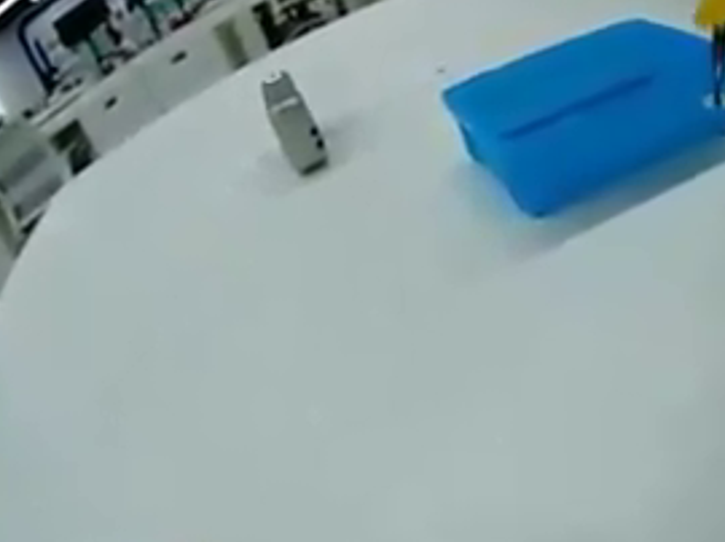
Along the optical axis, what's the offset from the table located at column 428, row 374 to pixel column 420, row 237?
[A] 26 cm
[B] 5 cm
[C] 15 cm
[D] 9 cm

D

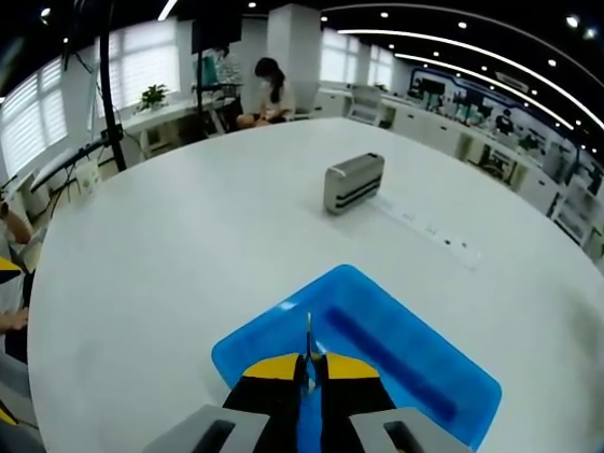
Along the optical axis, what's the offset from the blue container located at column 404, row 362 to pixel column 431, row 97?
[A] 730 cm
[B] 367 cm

B

